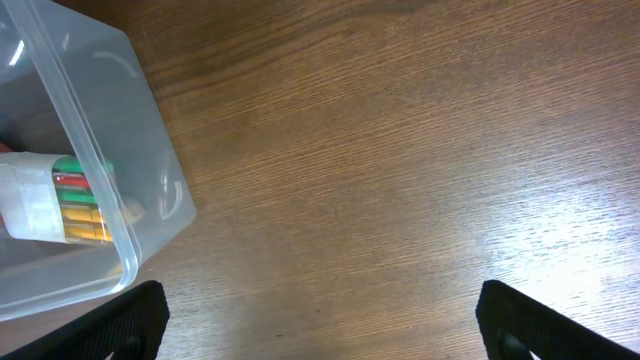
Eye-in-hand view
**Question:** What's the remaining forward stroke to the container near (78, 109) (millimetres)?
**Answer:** 103

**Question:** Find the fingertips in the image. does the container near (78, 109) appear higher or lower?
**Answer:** higher

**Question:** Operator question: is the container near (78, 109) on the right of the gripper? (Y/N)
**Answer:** N

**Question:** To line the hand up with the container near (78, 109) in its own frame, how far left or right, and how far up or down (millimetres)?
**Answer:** 131 left / 33 up

